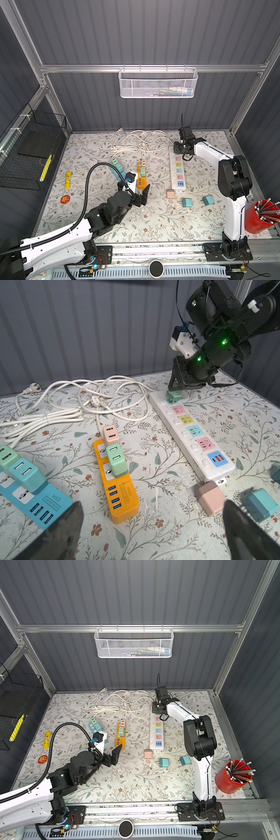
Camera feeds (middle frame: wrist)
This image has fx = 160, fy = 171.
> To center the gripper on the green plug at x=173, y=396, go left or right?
right
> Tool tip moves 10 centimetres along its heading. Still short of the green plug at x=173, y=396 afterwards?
yep
